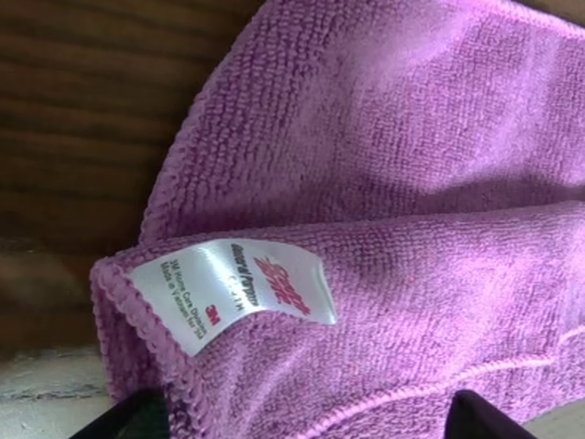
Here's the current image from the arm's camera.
Operator: Please report the up or down distance, in the wrist camera image, between the gripper's pointing line and the white tag.
A. 2.4 cm down
B. 2.4 cm up
Robot: B.
Operator: Shift needed to aim at the cloth @ (428, 135), excluding any forward motion?
A. 3.5 cm left and 4.0 cm up
B. 3.5 cm right and 4.0 cm down
C. 3.5 cm right and 4.0 cm up
D. 3.5 cm left and 4.0 cm down
Robot: C.
Operator: If the end effector travels 5 cm straight along where it's pointed, does it stop short of the cloth @ (428, 135)?
A. No
B. Yes
Robot: B.
Operator: Which side of the fingers is the white tag on, and how far over?
Robot: 1.4 cm left.
